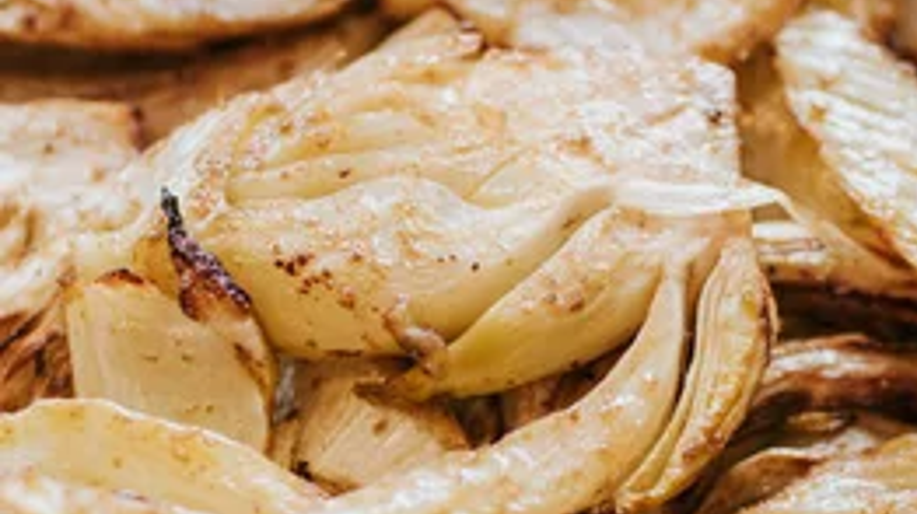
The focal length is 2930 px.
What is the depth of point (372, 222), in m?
0.396
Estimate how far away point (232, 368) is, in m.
0.395
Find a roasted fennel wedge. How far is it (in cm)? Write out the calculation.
Location: (467, 204)
Edge pixels: (89, 239), (747, 197)
Apparent size = sqrt((747 - 89)**2 + (239 - 197)**2) = 659 px
Real size ~ 9.0 cm
Depth = focal length * real size / apparent size = 2930 * 9.0 / 659 = 40.0 cm
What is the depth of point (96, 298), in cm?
39.2
